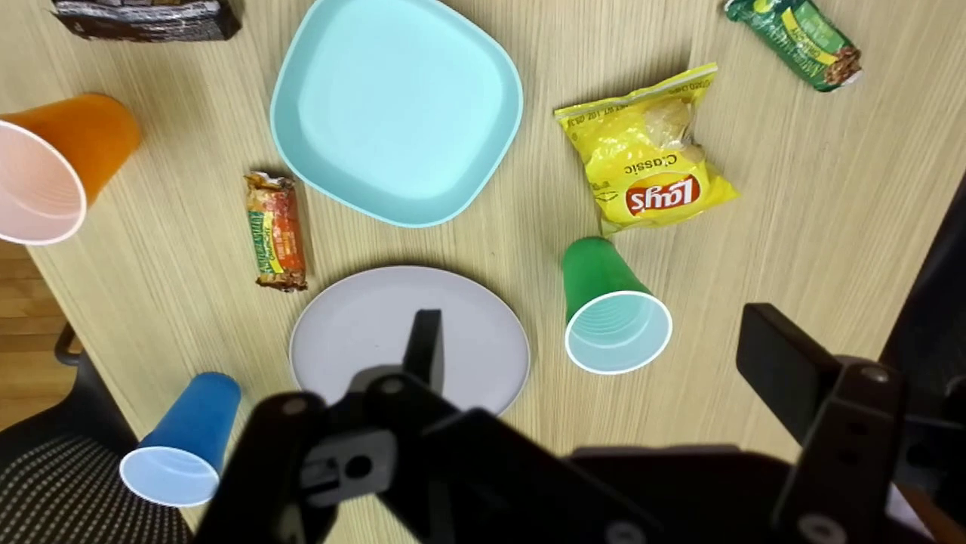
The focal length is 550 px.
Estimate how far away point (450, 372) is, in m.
0.64
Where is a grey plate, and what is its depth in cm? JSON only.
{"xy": [350, 335], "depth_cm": 60.2}
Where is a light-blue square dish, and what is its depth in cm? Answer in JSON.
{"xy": [397, 100], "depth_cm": 47.1}
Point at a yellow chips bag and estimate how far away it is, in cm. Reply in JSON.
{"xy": [655, 182], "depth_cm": 47.4}
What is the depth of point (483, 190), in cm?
51.9
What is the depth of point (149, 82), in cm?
45.5
